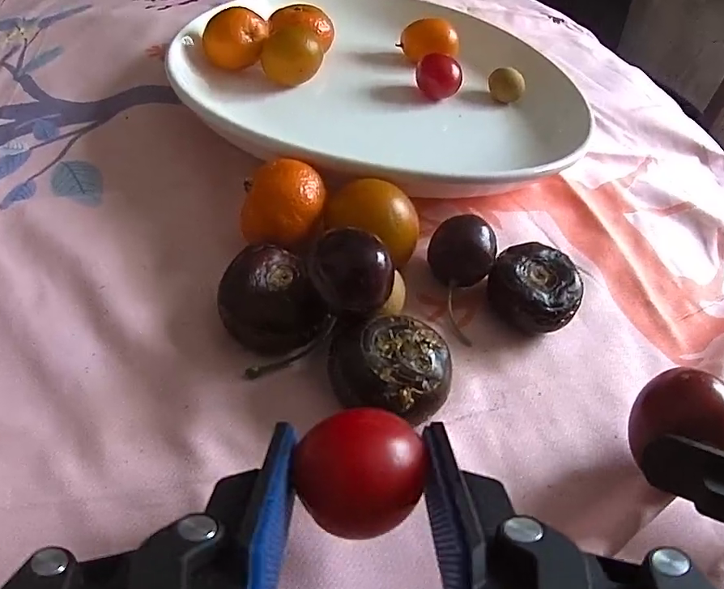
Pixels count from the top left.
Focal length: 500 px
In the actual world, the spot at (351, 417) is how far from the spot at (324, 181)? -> about 0.114 m
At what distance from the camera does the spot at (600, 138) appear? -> about 0.310 m
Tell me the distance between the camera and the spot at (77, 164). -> about 0.220 m
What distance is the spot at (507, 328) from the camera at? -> about 0.194 m
